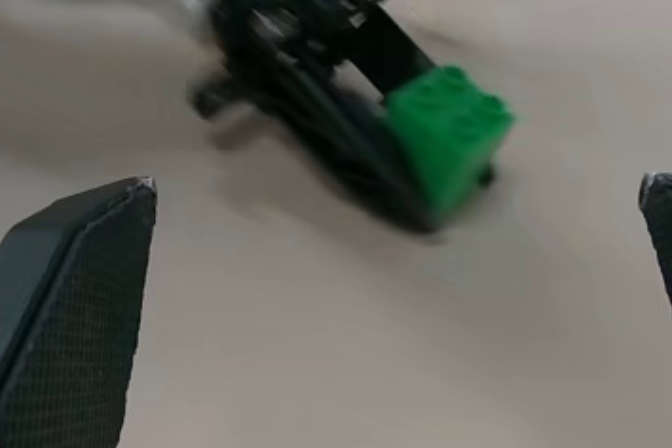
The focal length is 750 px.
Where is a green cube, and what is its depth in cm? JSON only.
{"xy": [448, 128], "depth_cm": 23.7}
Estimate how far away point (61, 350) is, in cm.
7.0
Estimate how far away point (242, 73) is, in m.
0.252
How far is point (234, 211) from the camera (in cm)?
24.4
